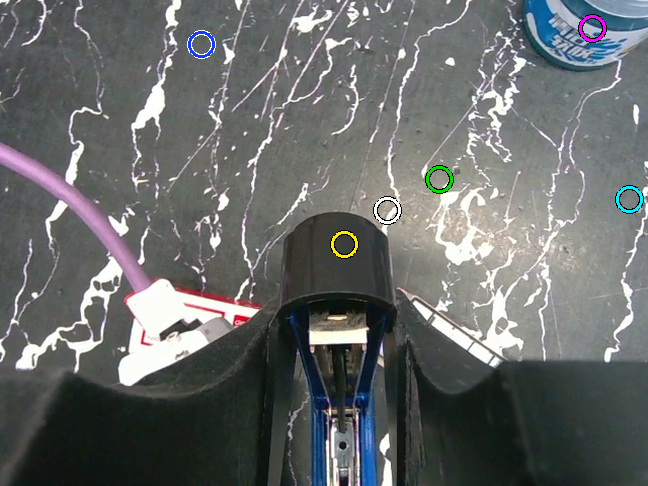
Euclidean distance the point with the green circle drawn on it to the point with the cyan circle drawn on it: 10.0 cm
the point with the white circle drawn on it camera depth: 23.7 cm
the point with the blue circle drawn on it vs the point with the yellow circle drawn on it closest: The point with the yellow circle drawn on it
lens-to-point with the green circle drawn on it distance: 23.3 cm
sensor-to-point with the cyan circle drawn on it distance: 21.7 cm
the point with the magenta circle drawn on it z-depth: 18.4 cm
